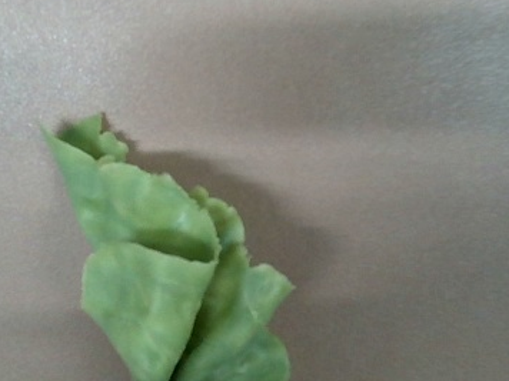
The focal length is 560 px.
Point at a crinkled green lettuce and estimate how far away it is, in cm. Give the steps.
Location: (179, 298)
Edges: (101, 327), (240, 222)
Apparent size = sqrt((240 - 101)^2 + (327 - 222)^2) = 174 px
Actual size ≈ 4.7 cm
Depth = focal length * actual size / apparent size = 560 * 4.7 / 174 = 15.1 cm
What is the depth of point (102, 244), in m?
0.152
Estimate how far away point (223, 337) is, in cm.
14.6
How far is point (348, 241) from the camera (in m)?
0.168
